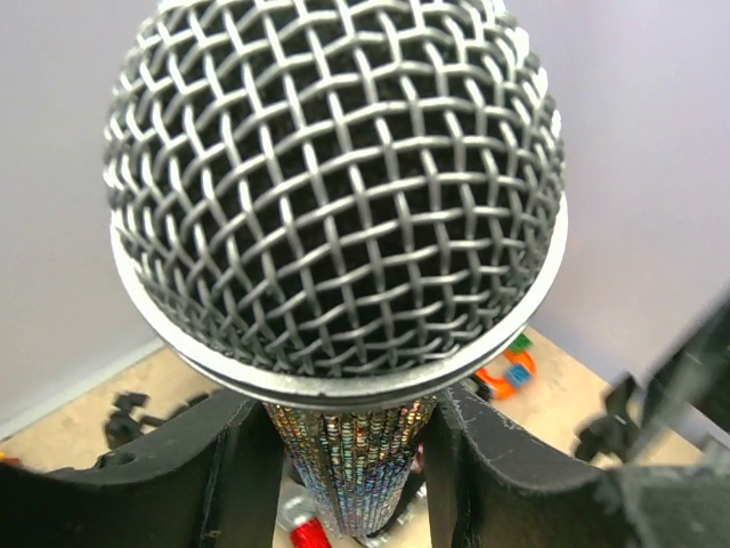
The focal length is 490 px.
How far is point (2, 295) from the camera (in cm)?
54.5
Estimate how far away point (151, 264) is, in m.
0.059
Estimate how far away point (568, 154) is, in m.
0.737
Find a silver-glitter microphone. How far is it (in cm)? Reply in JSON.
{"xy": [335, 153], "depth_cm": 5.0}
